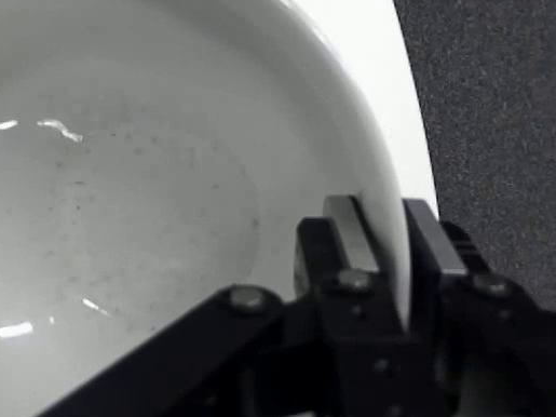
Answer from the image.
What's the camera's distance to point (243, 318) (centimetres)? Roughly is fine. ~12 cm
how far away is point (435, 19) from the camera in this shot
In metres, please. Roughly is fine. ~1.57 m
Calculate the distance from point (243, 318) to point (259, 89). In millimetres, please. ~78 mm
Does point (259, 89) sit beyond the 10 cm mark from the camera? yes
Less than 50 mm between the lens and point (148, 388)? no
